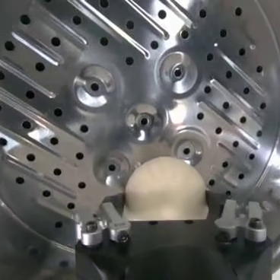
Along the camera's viewing axis, the holed floor at column 52, row 115 is 21.3 centimeters out.
The distance between the camera and pixel column 228, row 245 comes out to 13.8 centimeters.
Pixel column 91, row 143 is at a depth of 22.2 centimeters.
The photo places pixel column 144, row 14 at a depth of 20.4 centimeters.
The segment joining pixel column 154, row 46 and the holed floor at column 52, row 115 has a length of 10.3 centimeters.
